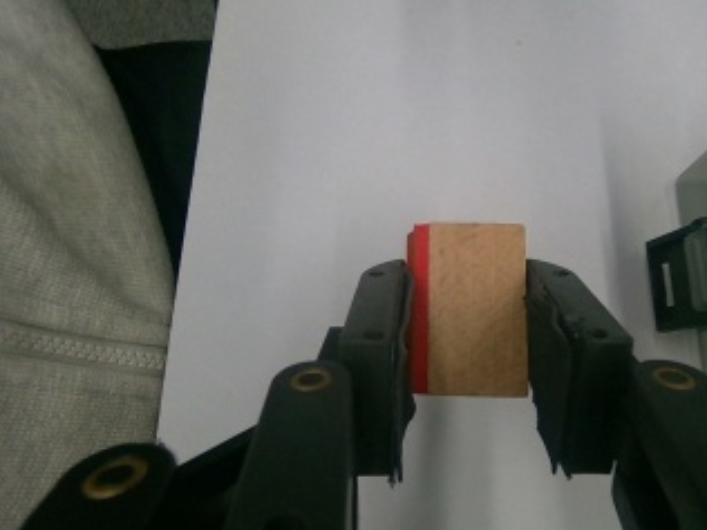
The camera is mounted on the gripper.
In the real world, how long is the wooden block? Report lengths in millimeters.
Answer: 29 mm.
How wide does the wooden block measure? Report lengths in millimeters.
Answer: 19 mm.
